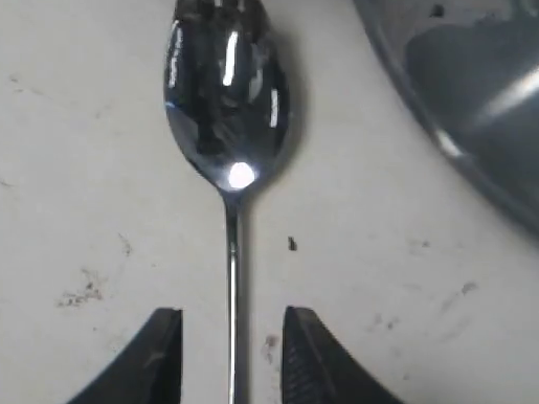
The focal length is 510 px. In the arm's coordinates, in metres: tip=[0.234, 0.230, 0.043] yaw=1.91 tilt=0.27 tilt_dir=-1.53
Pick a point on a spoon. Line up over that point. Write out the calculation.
Spoon: pixel (224, 80)
Going straight down, the gripper lands at: (275, 258)
Gap right in the picture ≈ -0.016 m
Gap up in the picture ≈ 0.058 m
Picture right, in the arm's axes = (cos(yaw), sin(yaw)) = (cos(1.91), sin(1.91)) = (-0.333, 0.943)
Picture up, in the arm's axes = (-sin(yaw), cos(yaw)) = (-0.943, -0.333)
Move = gap right · picture right + gap up · picture up = -0.016 · (-0.333, 0.943) + 0.058 · (-0.943, -0.333) = (-0.049, -0.034) m
Goal = tip + move = (0.234, 0.230) + (-0.049, -0.034) = (0.185, 0.196) m
Distance to move = √((-0.049)² + (-0.034)²) = 0.060 m
Lined up before moving (within 0.02 m)? 0.060 ≥ 0.02, so no
